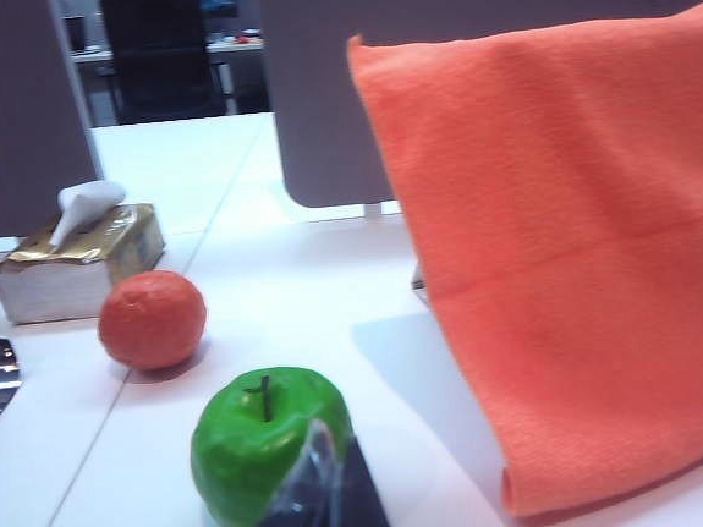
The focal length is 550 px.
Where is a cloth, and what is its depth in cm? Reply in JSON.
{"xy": [577, 166], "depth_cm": 29.7}
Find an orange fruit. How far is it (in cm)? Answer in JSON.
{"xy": [153, 313], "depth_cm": 38.5}
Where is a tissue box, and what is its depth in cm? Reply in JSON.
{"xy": [42, 285], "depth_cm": 48.3}
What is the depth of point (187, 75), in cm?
295.7
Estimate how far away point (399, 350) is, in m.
0.42
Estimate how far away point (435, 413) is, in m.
0.35
